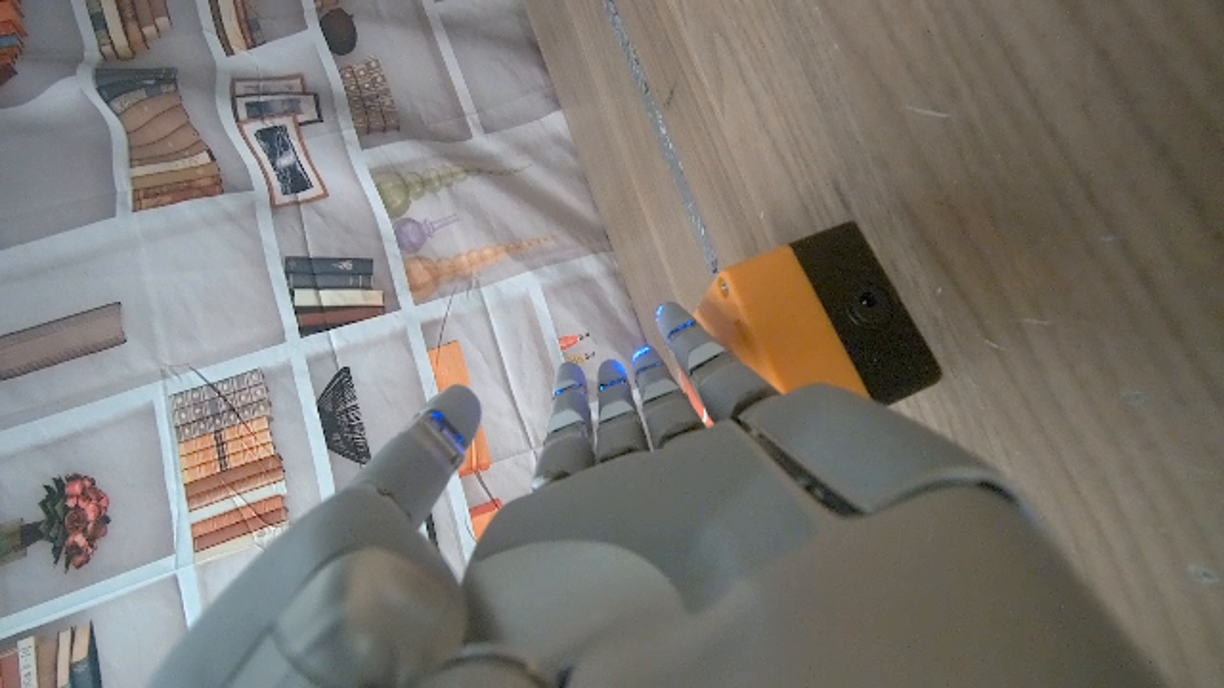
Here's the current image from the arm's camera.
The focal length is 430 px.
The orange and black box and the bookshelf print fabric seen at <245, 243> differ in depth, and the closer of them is the orange and black box.
